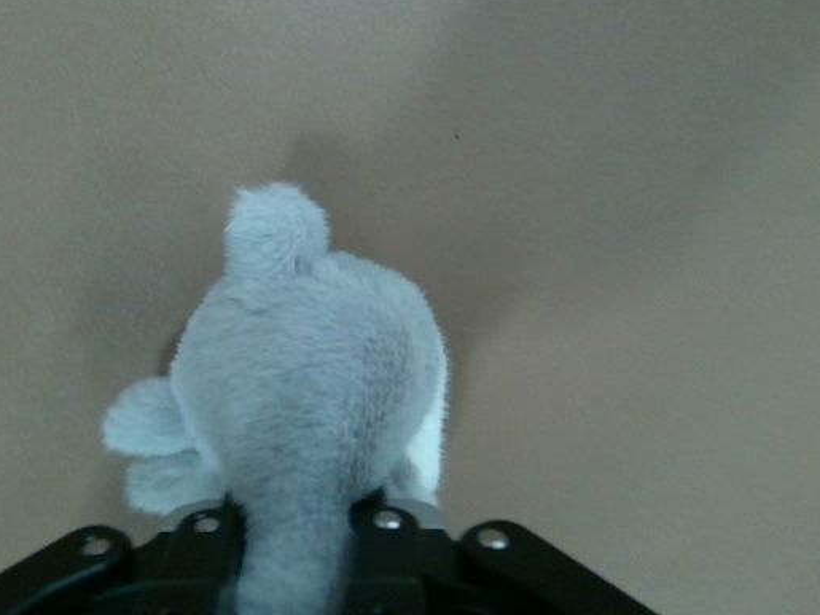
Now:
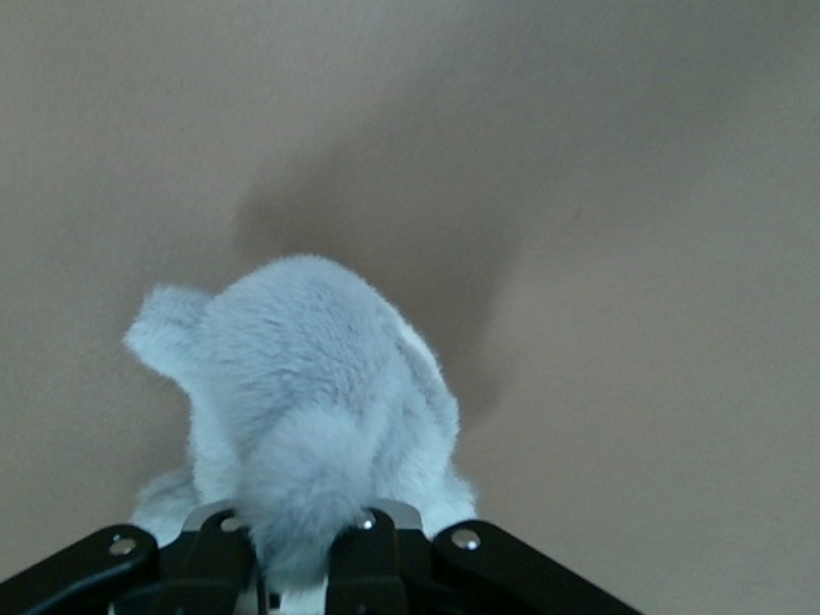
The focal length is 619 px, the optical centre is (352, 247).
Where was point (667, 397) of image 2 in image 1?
[572, 355]
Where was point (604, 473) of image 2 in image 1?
[502, 446]
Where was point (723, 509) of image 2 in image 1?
[640, 484]
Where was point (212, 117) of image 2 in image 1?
[15, 20]
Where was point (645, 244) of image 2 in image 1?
[538, 173]
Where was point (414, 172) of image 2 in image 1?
[261, 87]
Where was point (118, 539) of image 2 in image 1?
on the gripper
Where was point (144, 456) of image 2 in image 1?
out of view
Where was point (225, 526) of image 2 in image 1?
on the gripper
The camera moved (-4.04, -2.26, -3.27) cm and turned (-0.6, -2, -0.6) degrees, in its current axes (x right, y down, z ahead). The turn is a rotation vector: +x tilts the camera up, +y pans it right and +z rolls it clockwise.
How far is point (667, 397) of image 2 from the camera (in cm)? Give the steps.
In image 1: (572, 355)
Lens distortion: small
Without the rotation = (572, 355) rotated by (0.6, 2, 0.6) degrees = (595, 352)
Parallax in x = 595 − 667 = -72 px
Pixels from centre = 595 − 352 = 243 px
Depth = (focal length × move right − pixels from centre × move ahead) / parallax = (619 × (-4.04) − 243 × (-3.27)) / (-72) = (-2500.76 − (-794.61)) / (-72) = -1706.15 / (-72) = 23.7 cm
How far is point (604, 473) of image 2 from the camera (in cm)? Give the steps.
In image 1: (502, 446)
Lens distortion: small
Without the rotation = (502, 446) rotated by (0.6, 2, 0.6) degrees = (522, 442)
Parallax in x = 522 − 604 = -82 px
Pixels from centre = 522 − 352 = 170 px
Depth = (focal length × move right − pixels from centre × move ahead) / parallax = (619 × (-4.04) − 170 × (-3.27)) / (-82) = (-2500.76 − (-555.9)) / (-82) = -1944.86 / (-82) = 23.7 cm
